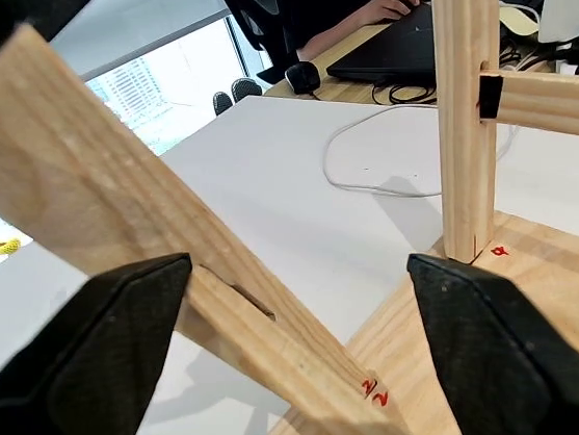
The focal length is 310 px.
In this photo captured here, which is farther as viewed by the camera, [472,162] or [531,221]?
[531,221]

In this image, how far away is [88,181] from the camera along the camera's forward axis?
0.310 ft

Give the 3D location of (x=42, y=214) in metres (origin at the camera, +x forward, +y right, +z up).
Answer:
(0.094, -0.072, 0.001)

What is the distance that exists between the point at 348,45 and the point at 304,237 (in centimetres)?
61.2

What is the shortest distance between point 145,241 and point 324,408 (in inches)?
3.20

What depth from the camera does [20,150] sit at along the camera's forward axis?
3.39 inches

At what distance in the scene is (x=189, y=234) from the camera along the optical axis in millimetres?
109

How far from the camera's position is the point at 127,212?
3.97 inches

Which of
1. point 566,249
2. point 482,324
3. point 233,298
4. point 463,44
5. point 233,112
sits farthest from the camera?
point 233,112

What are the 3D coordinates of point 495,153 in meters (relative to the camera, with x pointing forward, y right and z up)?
(0.193, 0.126, 0.039)

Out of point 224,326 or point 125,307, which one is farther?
point 224,326

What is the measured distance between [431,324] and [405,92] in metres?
0.492

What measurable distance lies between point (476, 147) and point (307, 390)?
0.162 metres

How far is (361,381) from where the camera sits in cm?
17.4

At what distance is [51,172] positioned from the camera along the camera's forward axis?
3.56 inches

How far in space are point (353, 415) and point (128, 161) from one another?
0.358 ft

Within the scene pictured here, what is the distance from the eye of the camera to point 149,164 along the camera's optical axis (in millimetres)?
101

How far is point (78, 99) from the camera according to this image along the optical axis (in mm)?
90

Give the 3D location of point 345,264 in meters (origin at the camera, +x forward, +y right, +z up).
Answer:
(0.280, 0.051, -0.043)

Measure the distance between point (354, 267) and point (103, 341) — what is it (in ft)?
0.771

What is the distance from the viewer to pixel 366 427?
0.102m

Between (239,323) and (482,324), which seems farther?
(239,323)

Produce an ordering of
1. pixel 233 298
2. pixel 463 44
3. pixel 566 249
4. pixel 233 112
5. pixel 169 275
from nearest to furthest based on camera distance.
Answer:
1. pixel 169 275
2. pixel 233 298
3. pixel 463 44
4. pixel 566 249
5. pixel 233 112
